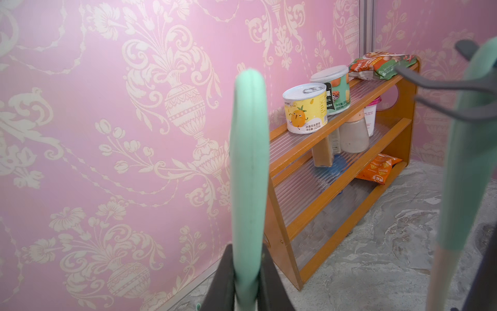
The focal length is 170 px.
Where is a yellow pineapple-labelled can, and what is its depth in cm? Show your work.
Location: (304, 98)
Endpoints: (285, 111), (326, 105)
Apparent size = sqrt((326 - 285)^2 + (111 - 105)^2) = 41 px
Real size ≈ 6.9 cm
Distance = focal length * real size / apparent size = 170 * 6.9 / 41 = 28.6 cm
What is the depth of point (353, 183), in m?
0.559
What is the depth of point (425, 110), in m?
0.535
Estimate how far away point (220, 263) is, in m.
0.079
